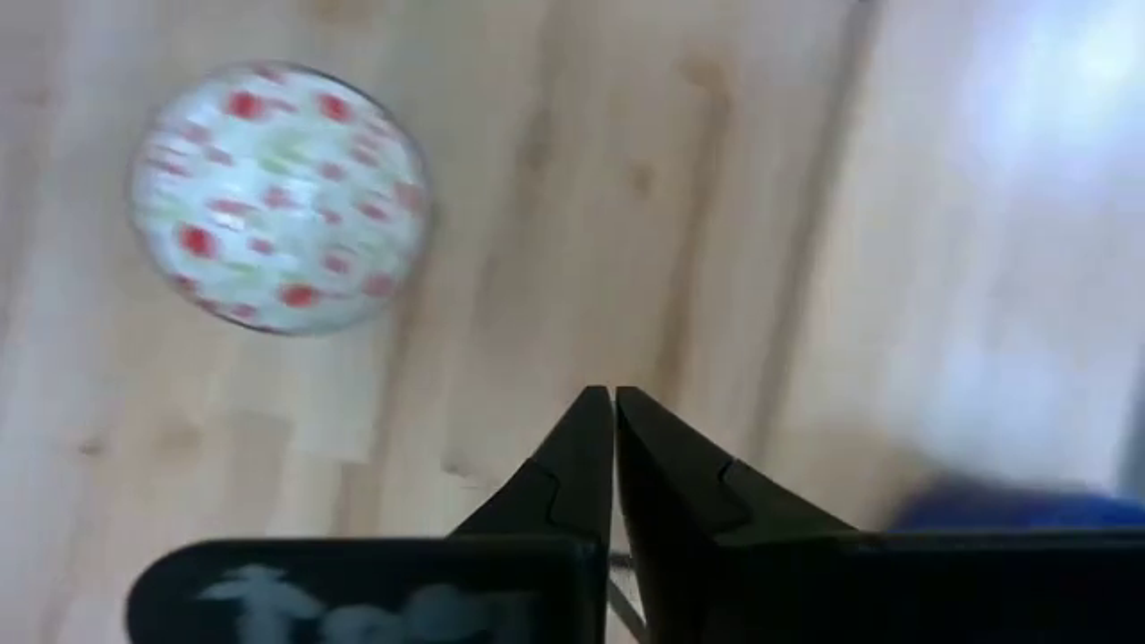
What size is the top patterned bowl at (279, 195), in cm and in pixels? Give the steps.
True span ≈ 12.2 cm
Edge pixels: (218, 315), (342, 83)
Apparent span = sqrt((342 - 218)^2 + (315 - 83)^2) = 263 px
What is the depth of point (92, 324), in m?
0.29
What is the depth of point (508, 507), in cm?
6.4
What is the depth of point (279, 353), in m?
0.32
